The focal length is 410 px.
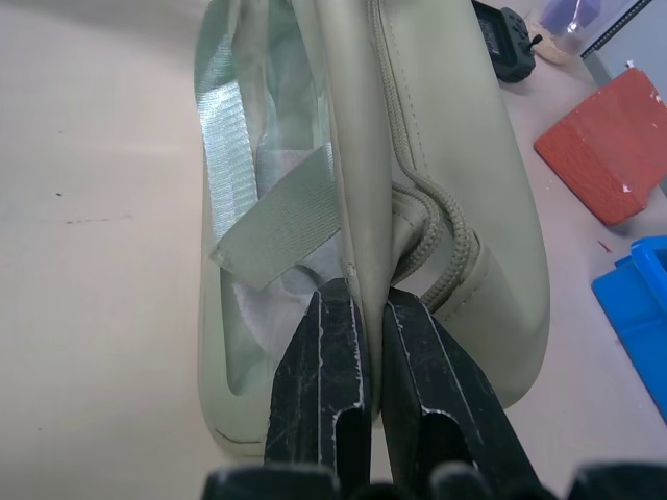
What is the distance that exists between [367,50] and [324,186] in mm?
31

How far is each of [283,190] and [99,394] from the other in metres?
0.142

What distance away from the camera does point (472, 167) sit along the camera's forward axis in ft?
0.377

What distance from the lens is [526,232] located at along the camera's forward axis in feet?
0.362

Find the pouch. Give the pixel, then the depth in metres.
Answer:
(459, 177), 0.113 metres

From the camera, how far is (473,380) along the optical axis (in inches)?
2.54

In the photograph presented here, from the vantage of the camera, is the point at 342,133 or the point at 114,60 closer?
the point at 342,133

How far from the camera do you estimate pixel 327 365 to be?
0.215ft

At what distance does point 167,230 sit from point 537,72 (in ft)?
1.681

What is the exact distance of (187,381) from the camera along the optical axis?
0.199 m

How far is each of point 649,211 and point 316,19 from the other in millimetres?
520

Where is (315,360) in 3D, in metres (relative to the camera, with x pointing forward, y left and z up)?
(0.066, 0.002, -0.018)

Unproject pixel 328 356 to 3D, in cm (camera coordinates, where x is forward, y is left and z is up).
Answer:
(6.7, 0.0, -1.7)

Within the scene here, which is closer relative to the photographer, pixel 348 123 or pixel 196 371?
pixel 348 123

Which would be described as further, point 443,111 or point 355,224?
point 443,111

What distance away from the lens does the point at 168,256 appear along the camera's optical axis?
224mm

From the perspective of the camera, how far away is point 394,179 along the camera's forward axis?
0.356 feet

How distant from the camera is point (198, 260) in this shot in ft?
0.753
